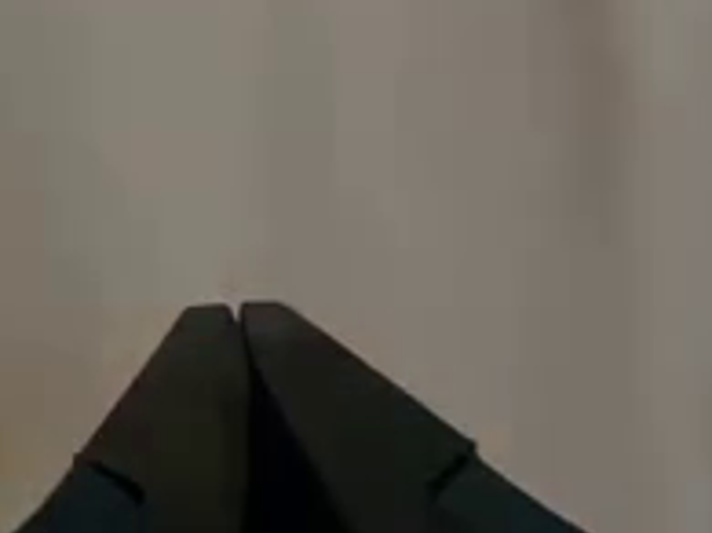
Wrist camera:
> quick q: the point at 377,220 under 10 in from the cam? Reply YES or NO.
YES
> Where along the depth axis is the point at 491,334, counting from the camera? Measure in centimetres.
roughly 22.1 cm
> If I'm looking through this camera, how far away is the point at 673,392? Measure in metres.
roughly 0.239 m
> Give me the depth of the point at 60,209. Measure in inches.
roughly 7.3 in
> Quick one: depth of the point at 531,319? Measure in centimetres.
roughly 22.5 cm
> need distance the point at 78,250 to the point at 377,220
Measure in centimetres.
roughly 5.4 cm
